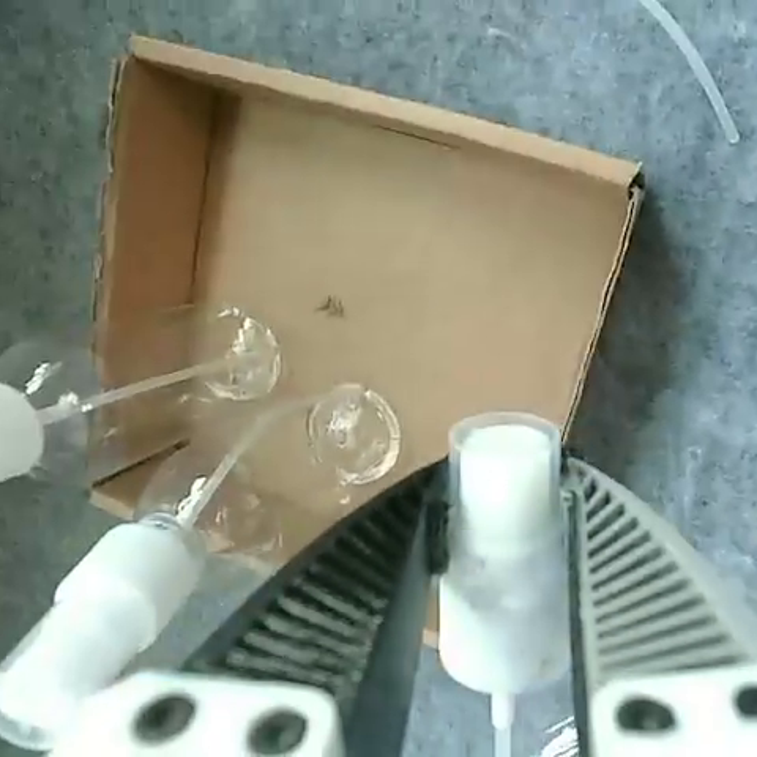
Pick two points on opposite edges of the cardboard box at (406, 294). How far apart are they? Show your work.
Actual size ≈ 15.8 cm
Opposite edges: (104, 212), (594, 346)
Apparent size = √((594 - 104)² + (346 - 212)²) = 508 px
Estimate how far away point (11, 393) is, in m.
0.167
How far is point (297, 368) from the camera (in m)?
0.260
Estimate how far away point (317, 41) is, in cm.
23.2
